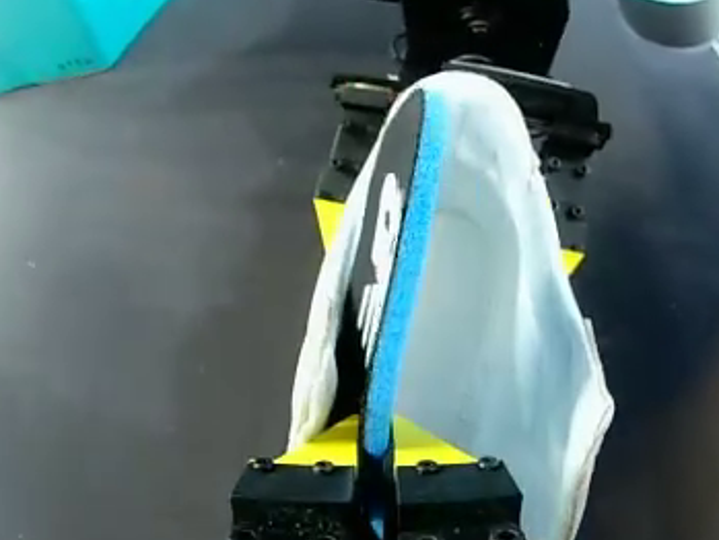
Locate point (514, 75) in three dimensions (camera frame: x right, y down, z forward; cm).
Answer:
(6.9, -8.7, 17.2)

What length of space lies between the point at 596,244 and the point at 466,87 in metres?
0.163

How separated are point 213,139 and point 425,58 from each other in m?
0.171

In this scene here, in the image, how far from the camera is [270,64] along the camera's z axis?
0.323 metres

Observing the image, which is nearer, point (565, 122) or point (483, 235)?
point (483, 235)

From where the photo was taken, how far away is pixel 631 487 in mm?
167

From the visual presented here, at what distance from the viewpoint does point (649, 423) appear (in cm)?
18.1

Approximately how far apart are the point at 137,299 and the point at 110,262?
0.124 ft

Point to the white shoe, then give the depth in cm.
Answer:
(497, 322), 12.7 cm

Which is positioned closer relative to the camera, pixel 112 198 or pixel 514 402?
pixel 514 402

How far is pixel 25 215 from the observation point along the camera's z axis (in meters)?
0.275

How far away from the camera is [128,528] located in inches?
6.88

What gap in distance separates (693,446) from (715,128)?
272 millimetres

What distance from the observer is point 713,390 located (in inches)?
7.15

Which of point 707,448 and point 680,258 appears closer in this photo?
point 707,448

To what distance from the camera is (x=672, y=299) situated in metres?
0.209

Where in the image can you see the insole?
(392, 244)

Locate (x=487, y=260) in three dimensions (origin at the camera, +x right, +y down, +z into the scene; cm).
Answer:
(3.8, -0.3, 12.8)

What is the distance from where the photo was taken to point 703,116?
0.904ft
